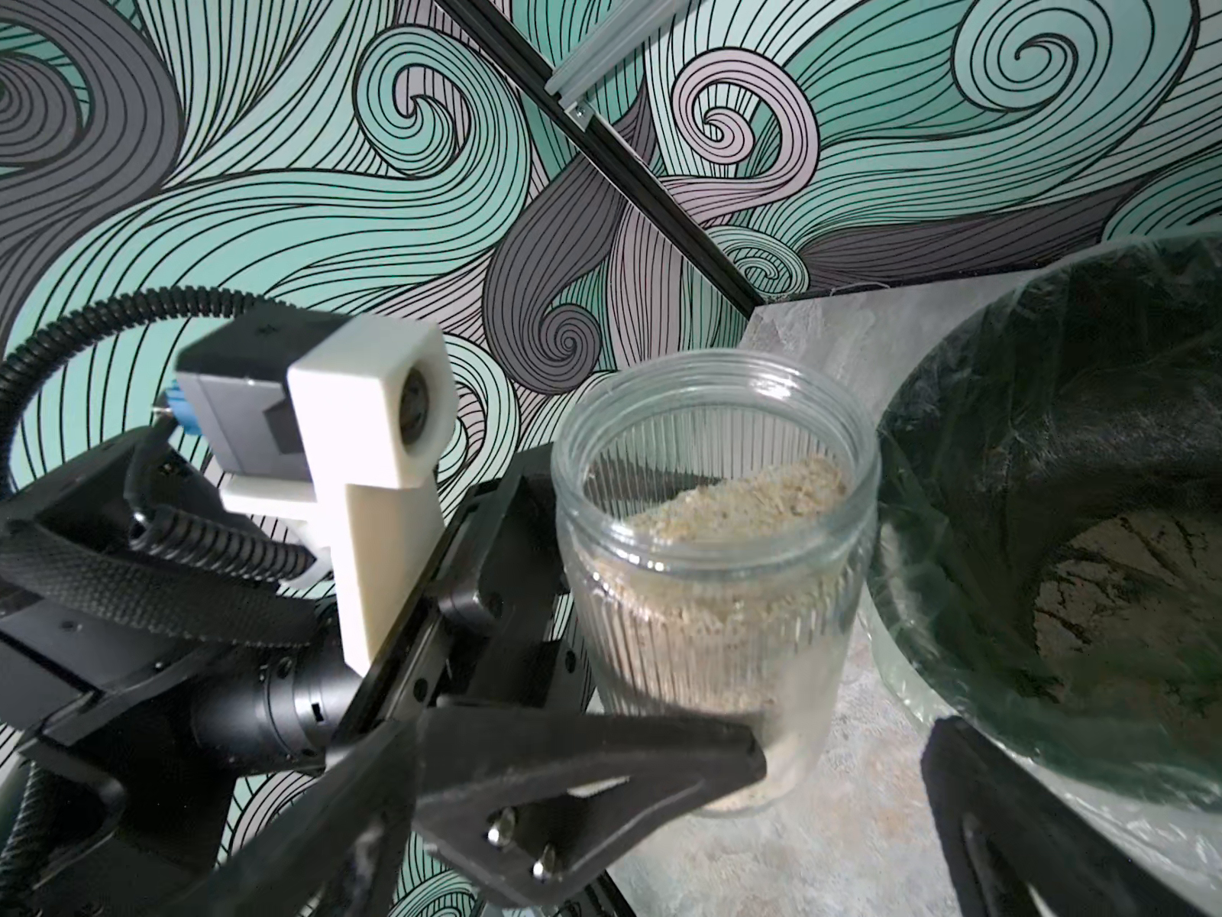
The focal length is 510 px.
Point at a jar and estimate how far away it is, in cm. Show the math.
Pixel: (717, 625)
Edges: (564, 564), (857, 595)
Span in the image = √((857 − 564)² + (595 − 564)²) = 295 px
Real span ≈ 6.8 cm
Distance = focal length × real span ÷ span in the image = 510 × 6.8 ÷ 295 = 11.8 cm
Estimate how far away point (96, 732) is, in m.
0.155
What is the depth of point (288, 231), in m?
0.512
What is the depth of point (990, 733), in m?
0.178
